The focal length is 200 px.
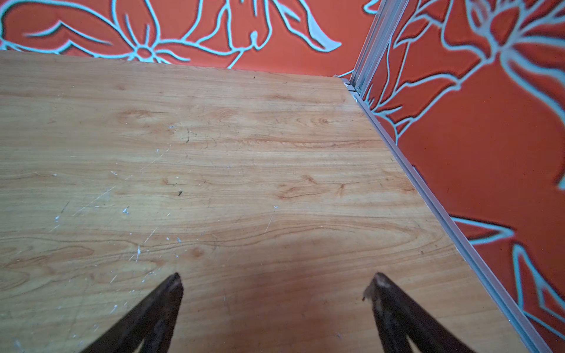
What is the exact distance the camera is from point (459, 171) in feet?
0.928

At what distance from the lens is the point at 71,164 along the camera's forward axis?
0.206m

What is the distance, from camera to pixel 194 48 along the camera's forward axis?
0.388 metres

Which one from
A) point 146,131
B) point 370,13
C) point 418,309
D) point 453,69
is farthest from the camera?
point 370,13

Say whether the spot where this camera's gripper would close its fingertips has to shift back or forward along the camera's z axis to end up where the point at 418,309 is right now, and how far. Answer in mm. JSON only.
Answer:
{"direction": "back", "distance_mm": 25}

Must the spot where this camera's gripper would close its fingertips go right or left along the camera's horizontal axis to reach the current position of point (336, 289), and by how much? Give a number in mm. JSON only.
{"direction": "right", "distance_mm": 52}

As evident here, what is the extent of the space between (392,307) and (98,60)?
1.612ft

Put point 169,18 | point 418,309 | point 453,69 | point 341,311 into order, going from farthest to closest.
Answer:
point 169,18 > point 453,69 > point 341,311 > point 418,309

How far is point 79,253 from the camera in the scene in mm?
157

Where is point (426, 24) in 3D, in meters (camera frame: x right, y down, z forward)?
(0.248, -0.225, 0.326)

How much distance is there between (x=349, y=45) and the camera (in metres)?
0.428

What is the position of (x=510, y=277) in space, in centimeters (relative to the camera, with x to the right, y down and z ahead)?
(27.7, 11.8, 23.4)

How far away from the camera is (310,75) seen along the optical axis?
1.375 ft

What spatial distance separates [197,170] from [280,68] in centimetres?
31.6

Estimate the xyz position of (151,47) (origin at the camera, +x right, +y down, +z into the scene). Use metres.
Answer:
(-0.236, -0.220, 0.377)

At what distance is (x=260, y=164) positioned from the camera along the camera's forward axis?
24.4 centimetres

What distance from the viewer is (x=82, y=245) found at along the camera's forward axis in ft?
0.526

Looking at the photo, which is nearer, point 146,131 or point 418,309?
point 418,309

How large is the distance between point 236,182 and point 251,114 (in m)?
0.126

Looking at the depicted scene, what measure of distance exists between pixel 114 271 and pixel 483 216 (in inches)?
16.09

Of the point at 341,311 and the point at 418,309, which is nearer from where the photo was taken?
the point at 418,309

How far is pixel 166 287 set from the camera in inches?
3.28

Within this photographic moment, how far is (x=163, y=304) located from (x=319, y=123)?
0.948ft

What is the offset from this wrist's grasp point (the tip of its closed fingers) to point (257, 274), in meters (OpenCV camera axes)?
(-0.015, 0.031, 0.071)

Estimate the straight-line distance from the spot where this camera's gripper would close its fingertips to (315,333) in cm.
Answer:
8.6

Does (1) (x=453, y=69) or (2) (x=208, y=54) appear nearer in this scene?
(1) (x=453, y=69)

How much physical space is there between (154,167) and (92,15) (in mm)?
321
